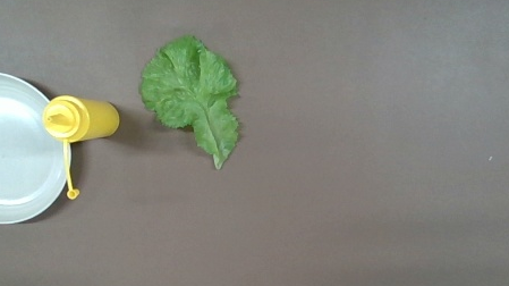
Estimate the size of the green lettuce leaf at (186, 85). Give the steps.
Actual size: about 14.4 cm
Edges: (152, 57), (237, 128)
Apparent size = sqrt((237 - 152)^2 + (128 - 57)^2) = 111 px
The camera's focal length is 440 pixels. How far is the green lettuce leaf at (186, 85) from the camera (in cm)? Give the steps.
Depth = focal length * actual size / apparent size = 440 * 14.4 / 111 = 57.1 cm
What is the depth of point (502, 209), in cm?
61.2
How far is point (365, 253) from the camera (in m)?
0.63
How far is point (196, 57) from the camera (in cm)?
56.9
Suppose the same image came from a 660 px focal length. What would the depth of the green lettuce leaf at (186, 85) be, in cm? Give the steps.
Depth = focal length * actual size / apparent size = 660 * 14.4 / 111 = 85.6 cm
